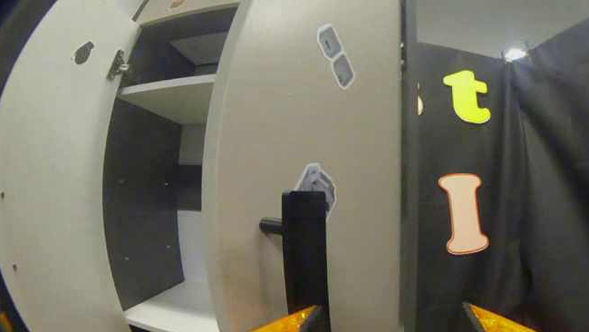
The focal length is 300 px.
whats closer to the camera the cabinet shelves near column 171, row 313 or pixel column 424, row 64 cabinet shelves near column 171, row 313
What distance separates pixel column 149, row 213 from the camera in centimeters? 61.2
Could you estimate how far pixel column 584, row 298 is from the camera in centimeters? 43.5
distance camera pixel column 498, row 48
Report lengths in centimeters. 106.0
Where along the depth axis is pixel column 422, row 151, counting from the camera in centimeters? 89.8
Taking depth into account, what's the distance between pixel column 422, row 151 and the cabinet shelves near column 171, row 313 in centimeters? 90.0
